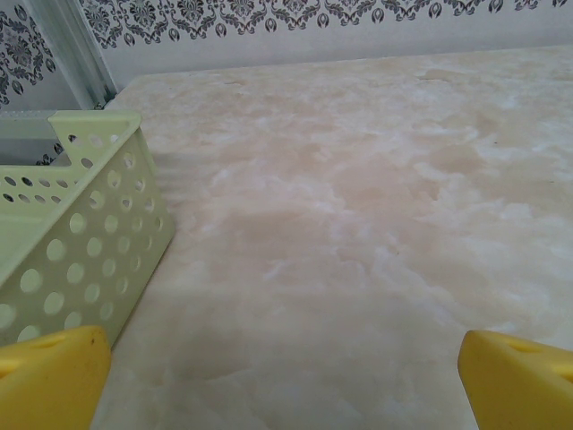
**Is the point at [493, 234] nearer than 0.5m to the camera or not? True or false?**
true

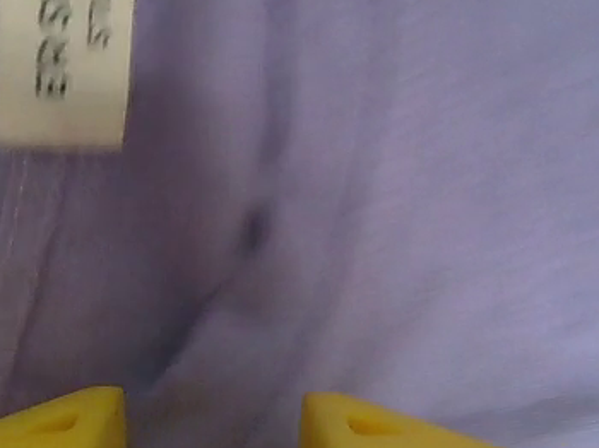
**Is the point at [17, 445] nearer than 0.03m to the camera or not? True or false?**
false

